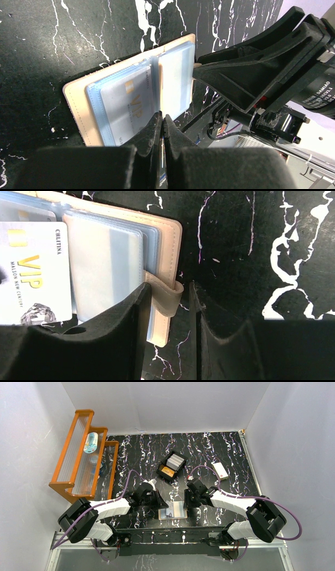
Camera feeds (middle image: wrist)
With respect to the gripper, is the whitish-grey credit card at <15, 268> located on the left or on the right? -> Left.
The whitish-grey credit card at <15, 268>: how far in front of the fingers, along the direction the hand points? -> 1.1 centimetres.
